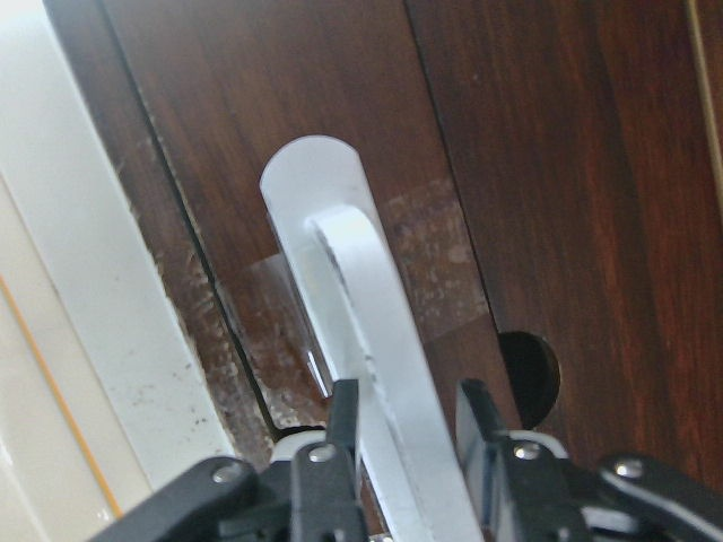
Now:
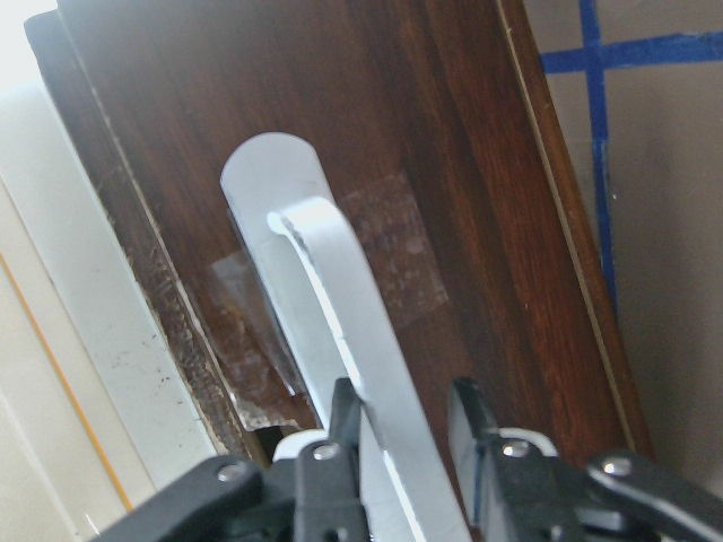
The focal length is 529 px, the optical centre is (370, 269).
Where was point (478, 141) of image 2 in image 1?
[630, 121]
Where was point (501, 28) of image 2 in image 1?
out of view
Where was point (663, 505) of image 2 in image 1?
on the gripper
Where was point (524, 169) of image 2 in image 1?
[686, 162]
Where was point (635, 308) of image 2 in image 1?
out of view
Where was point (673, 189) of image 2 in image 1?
out of view
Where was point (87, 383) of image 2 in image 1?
[101, 423]
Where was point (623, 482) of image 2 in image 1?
on the gripper
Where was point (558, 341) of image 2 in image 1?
[702, 388]
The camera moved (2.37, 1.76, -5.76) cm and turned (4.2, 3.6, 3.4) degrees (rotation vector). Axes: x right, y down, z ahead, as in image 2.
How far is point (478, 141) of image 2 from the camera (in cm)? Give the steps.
Match in image 1: (630, 121)
Lens distortion: small
Corrected for the turn = (630, 121) rotated by (-4.2, -3.6, -3.4) degrees = (578, 152)
Parallax in x = 578 - 478 = 100 px
Pixels from centre = 578 - 370 = 208 px
Depth = (focal length · move right - pixels from centre · move ahead) / parallax = (529 · 2.37 - 208 · (-5.76)) / 100 = (1253.73 - (-1198.08)) / 100 = 2451.81 / 100 = 24.5 cm
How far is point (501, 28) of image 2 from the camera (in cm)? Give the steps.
Match in image 1: out of view, so can't triangulate
Depth by eye ≈ 24.2 cm
